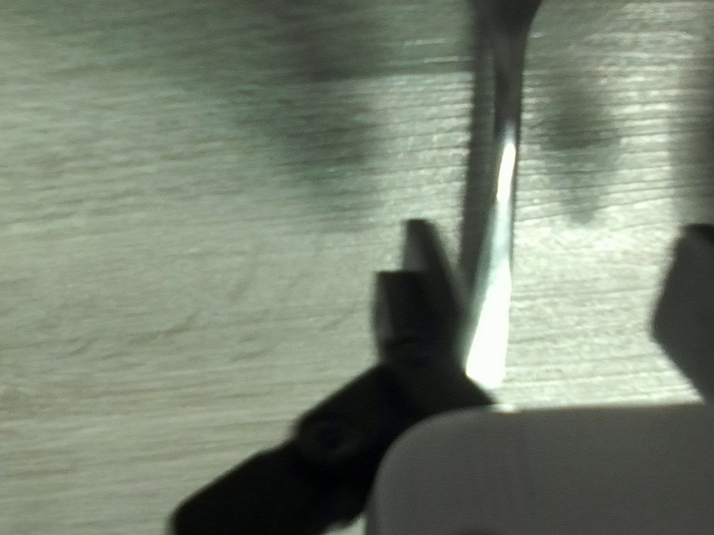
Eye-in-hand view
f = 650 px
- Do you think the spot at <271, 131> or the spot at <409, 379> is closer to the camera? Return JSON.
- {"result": "spot at <409, 379>"}
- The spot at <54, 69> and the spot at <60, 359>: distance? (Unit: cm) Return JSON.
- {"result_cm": 8.6}
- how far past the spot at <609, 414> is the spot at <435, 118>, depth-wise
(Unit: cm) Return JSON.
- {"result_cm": 6.5}
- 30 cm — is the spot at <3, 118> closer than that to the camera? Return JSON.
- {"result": true}
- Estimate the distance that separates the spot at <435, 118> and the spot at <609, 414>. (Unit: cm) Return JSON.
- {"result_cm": 8.4}
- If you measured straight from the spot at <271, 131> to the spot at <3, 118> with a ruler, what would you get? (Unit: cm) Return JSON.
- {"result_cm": 5.8}
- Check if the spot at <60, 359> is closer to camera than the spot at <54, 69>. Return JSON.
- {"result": false}
